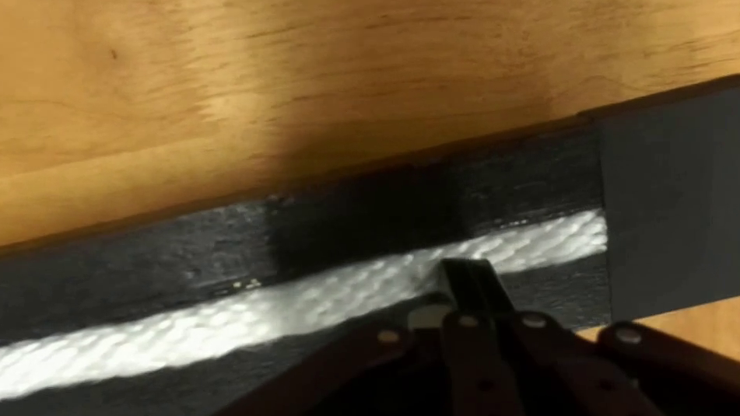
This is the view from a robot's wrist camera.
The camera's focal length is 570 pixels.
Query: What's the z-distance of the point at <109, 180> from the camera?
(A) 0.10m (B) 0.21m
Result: B
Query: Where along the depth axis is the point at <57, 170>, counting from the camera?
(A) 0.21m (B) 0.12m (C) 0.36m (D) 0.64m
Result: A
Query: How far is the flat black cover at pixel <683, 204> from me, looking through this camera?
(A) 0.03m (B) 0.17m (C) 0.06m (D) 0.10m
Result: B
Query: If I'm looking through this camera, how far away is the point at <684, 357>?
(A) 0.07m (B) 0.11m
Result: B
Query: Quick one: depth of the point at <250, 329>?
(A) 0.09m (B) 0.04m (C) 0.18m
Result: C
